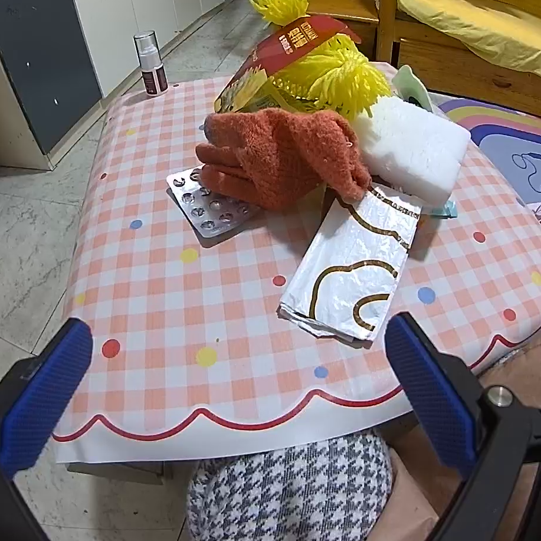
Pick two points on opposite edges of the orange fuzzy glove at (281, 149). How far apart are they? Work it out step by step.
Real span: about 8.4 cm
Opposite edges: (278, 108), (287, 209)
Apparent span = sqrt((287 - 278)^2 + (209 - 108)^2) = 101 px
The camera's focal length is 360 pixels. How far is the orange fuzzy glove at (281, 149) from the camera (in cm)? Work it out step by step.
Depth = focal length * real span / apparent span = 360 * 8.4 / 101 = 29.9 cm
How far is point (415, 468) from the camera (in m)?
0.18
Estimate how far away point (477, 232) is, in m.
0.28
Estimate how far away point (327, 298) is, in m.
0.24
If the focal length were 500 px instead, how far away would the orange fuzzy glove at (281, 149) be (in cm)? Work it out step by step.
Depth = focal length * real span / apparent span = 500 * 8.4 / 101 = 41.6 cm
